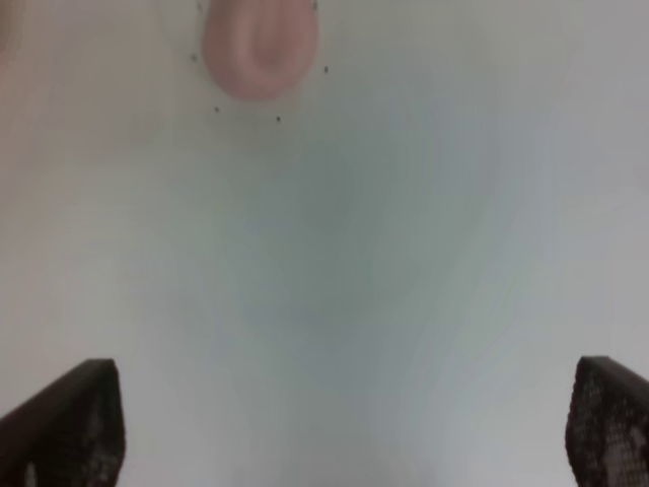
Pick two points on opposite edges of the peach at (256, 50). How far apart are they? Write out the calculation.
Physical size ≈ 6.5 cm
Endpoints: (202, 50), (315, 50)
Size in pixels = 315 − 202 = 113 px
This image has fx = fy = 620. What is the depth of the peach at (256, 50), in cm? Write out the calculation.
Distance = focal length × physical size / size in pixels = 620 × 6.5 / 113 = 35.7 cm
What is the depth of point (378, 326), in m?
0.350
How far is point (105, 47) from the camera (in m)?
0.365
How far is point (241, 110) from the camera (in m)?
0.360
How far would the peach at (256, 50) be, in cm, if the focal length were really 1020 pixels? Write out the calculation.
Distance = focal length × physical size / size in pixels = 1020 × 6.5 / 113 = 58.7 cm
